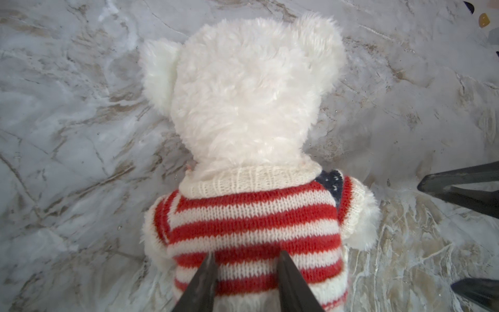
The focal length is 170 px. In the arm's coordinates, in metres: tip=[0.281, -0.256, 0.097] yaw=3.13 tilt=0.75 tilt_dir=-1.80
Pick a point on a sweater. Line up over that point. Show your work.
Sweater: at (251, 229)
Going straight down, the gripper lands at: (244, 265)
Gap right in the image ≈ 0.002 m
Gap up in the image ≈ 0.018 m
Image right, in the arm's axes = (cos(yaw), sin(yaw)) = (cos(3.13), sin(3.13)) = (-1.000, 0.012)
Image up, in the arm's axes = (-sin(yaw), cos(yaw)) = (-0.012, -1.000)
Move = gap right · image right + gap up · image up = 0.002 · (-1.000, 0.012) + 0.018 · (-0.012, -1.000) = (-0.002, -0.018) m
Goal = tip + move = (0.281, -0.256) + (-0.002, -0.018) = (0.279, -0.274) m
Distance to move = √((-0.002)² + (-0.018)²) = 0.018 m
Lined up to begin with (within 0.02 m)? 0.018 < 0.02, so yes
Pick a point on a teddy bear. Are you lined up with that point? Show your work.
Teddy bear: at (251, 89)
Going straight down, the gripper lands at: (244, 265)
Gap right in the image ≈ 0.002 m
Gap up in the image ≈ 0.094 m
Image right, in the arm's axes = (cos(yaw), sin(yaw)) = (cos(3.13), sin(3.13)) = (-1.000, 0.012)
Image up, in the arm's axes = (-sin(yaw), cos(yaw)) = (-0.012, -1.000)
Move = gap right · image right + gap up · image up = 0.002 · (-1.000, 0.012) + 0.094 · (-0.012, -1.000) = (-0.003, -0.094) m
Goal = tip + move = (0.281, -0.256) + (-0.003, -0.094) = (0.278, -0.350) m
Distance to move = √((-0.003)² + (-0.094)²) = 0.094 m
Lined up (within 0.02 m)? 0.094 ≥ 0.02, so no
